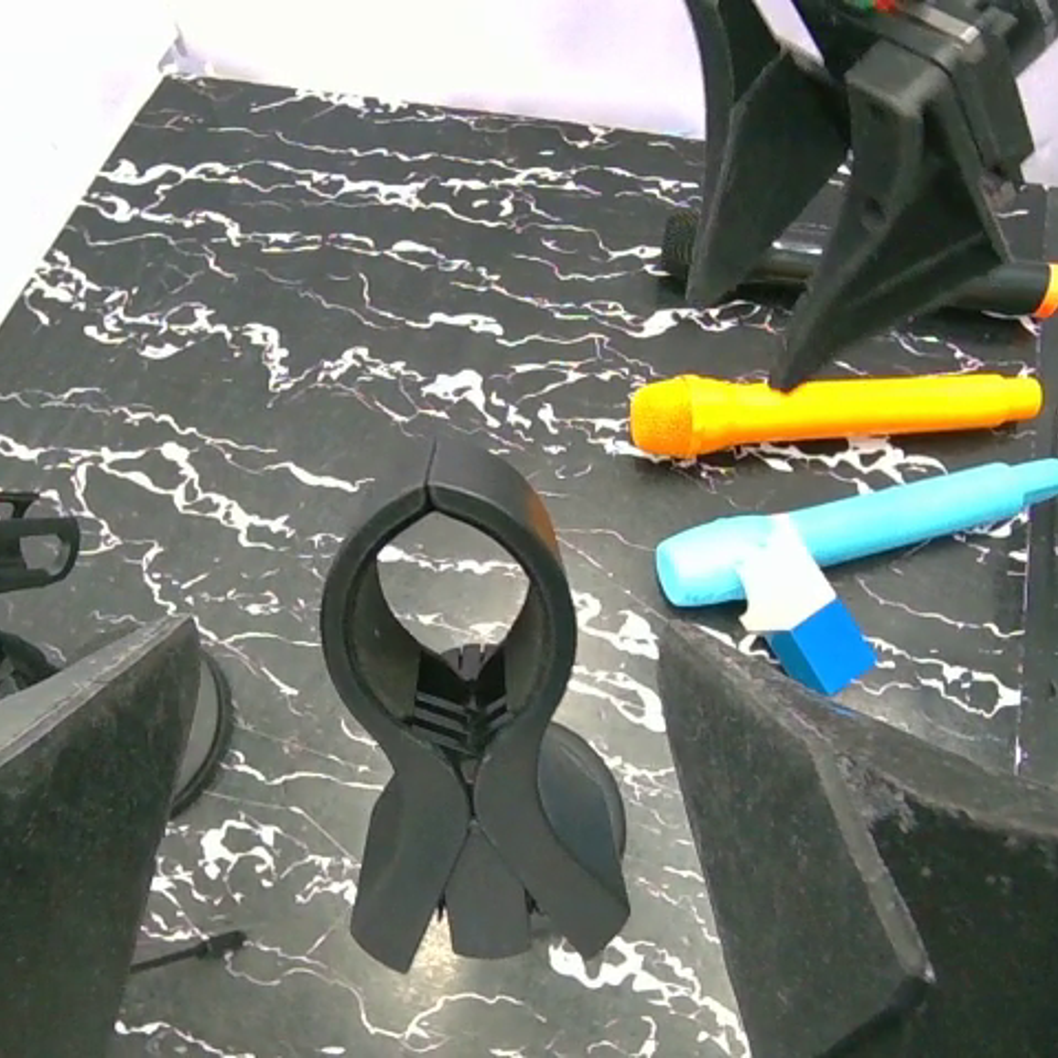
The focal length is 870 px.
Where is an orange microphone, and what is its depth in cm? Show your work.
Pixel: (686, 417)
Edge pixels: (631, 416), (1034, 416)
Size in pixels = 1034 − 631 = 403 px
True size ≈ 23.9 cm
Distance = focal length × true size ÷ size in pixels = 870 × 23.9 ÷ 403 = 51.6 cm
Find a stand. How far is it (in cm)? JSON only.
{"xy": [494, 832], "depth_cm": 16.0}
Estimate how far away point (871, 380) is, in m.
0.542
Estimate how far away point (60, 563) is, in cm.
35.4
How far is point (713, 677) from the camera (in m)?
0.122
